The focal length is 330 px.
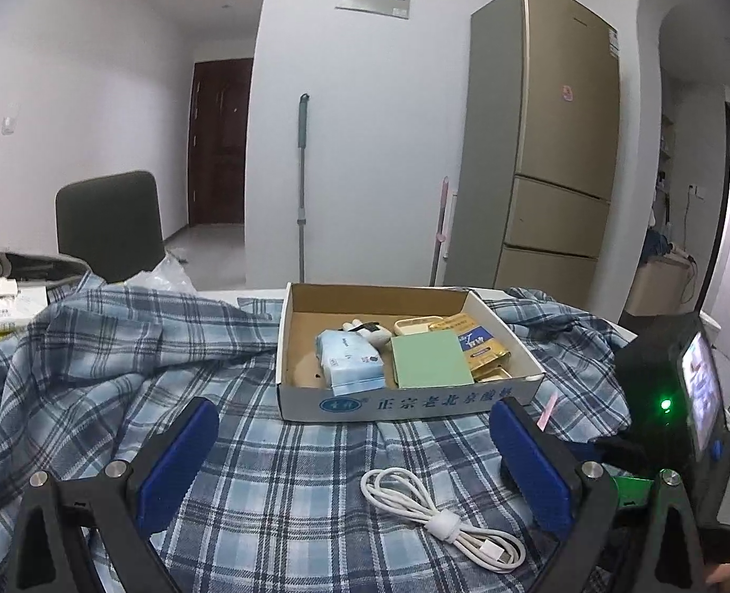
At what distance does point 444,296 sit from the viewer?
16.69 inches

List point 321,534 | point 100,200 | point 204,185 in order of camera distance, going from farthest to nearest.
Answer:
point 204,185 → point 100,200 → point 321,534

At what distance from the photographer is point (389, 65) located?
3.775 feet

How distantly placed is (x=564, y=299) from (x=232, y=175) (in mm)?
3666

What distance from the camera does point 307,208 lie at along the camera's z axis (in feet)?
4.476

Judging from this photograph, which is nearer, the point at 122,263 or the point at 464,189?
the point at 122,263

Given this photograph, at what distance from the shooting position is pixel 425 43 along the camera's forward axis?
111.7cm

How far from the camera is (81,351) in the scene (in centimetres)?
20.6

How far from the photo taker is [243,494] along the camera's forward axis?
0.175 metres

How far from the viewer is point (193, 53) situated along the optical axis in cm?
273.5

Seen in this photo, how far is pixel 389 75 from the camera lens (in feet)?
3.840

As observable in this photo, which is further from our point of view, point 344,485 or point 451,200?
point 451,200

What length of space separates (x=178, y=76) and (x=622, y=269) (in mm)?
4269

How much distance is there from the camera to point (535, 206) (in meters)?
0.996

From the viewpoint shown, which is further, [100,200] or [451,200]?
[451,200]

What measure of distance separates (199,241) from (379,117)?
8.902ft

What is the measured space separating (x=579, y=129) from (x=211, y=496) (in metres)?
1.361

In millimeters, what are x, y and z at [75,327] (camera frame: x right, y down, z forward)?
(-253, 25, 200)

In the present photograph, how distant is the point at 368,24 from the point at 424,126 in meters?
0.550

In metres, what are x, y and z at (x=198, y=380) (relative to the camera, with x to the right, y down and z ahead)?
(-0.154, 0.078, 0.267)

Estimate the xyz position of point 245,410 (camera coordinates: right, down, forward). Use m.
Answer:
(-0.100, 0.096, 0.249)

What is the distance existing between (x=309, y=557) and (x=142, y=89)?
3.289m

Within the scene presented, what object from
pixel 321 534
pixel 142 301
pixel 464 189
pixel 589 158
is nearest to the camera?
pixel 321 534
